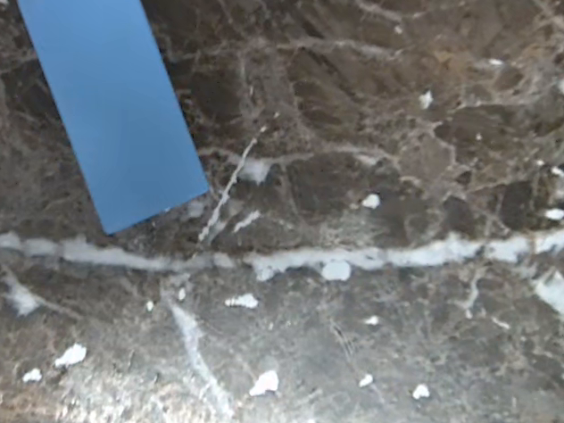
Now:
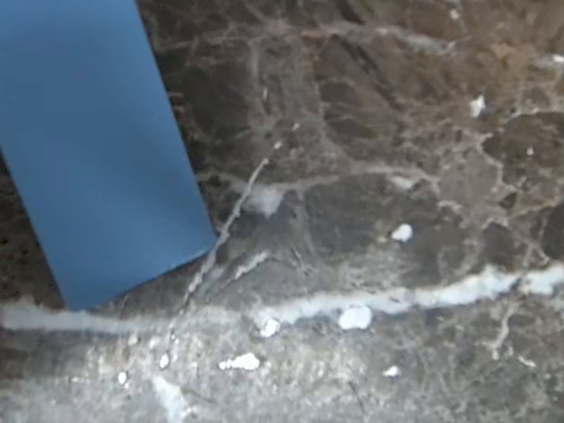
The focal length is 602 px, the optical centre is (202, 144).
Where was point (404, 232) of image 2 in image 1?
[373, 200]
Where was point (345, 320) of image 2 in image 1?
[328, 272]
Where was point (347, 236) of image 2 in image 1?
[324, 202]
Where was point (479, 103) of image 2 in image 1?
[428, 98]
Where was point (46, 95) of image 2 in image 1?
[90, 82]
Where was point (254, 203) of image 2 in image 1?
[247, 173]
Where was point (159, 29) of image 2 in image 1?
[172, 45]
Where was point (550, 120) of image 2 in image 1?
[493, 111]
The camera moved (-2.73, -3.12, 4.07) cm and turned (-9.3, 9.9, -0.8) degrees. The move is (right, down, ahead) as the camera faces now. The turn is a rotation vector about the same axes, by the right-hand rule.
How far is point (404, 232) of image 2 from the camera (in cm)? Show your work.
Same point in image 1: (373, 200)
Lens distortion: small
With the camera's turn undone = (373, 200) rotated by (9.3, -9.9, 0.8) degrees = (264, 103)
Disparity in x = 264 - 404 = -140 px
Pixels from centre = 264 - 202 = 62 px
Depth = (focal length · move right - pixels from centre · move ahead) / disparity = (602 · (-2.73) - 62 · 4.07) / (-140) = (-1643.46 - 252.34) / (-140) = -1895.8 / (-140) = 13.5 cm
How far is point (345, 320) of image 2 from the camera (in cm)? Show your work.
Same point in image 1: (328, 272)
Lens distortion: small, but non-square pixels can throw off triangulation
Estimated depth ≈ 13.5 cm
